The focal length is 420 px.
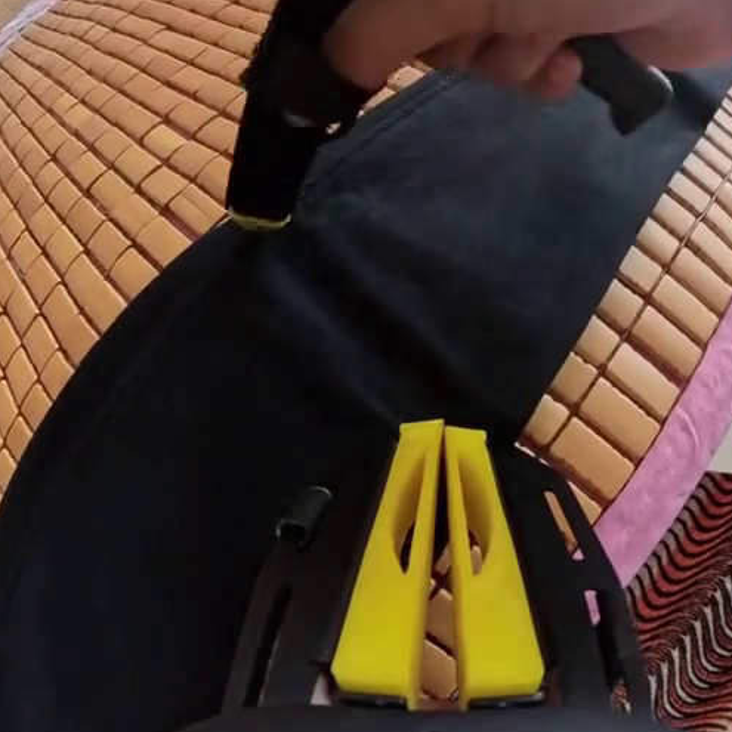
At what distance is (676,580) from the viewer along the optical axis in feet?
0.857

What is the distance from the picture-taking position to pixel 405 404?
0.180 metres

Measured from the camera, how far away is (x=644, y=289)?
7.41 inches

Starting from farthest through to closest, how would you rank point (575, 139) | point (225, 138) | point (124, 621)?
1. point (225, 138)
2. point (575, 139)
3. point (124, 621)

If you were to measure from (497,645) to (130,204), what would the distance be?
309 mm

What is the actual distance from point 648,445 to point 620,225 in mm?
120

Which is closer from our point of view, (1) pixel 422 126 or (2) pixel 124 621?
(2) pixel 124 621

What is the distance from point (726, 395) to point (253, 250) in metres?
0.278

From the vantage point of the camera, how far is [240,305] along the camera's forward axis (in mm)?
199

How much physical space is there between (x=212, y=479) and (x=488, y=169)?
20.8cm

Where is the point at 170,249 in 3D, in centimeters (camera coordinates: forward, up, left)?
(23.5, 7.0, 11.7)

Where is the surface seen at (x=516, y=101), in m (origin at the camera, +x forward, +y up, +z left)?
(0.218, 0.165, -0.083)

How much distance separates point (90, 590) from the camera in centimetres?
17.9

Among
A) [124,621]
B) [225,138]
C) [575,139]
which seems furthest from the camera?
[225,138]

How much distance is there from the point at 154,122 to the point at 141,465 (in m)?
0.250

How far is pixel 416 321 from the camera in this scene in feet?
0.615

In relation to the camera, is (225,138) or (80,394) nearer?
(80,394)

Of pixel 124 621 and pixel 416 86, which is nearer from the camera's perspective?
pixel 124 621

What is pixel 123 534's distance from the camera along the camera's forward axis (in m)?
0.184

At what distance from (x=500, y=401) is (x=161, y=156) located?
27.5 centimetres

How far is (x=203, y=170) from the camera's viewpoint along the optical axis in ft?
0.815

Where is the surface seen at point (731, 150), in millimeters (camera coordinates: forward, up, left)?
(204, 170, -248)

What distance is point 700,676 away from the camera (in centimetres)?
17.6
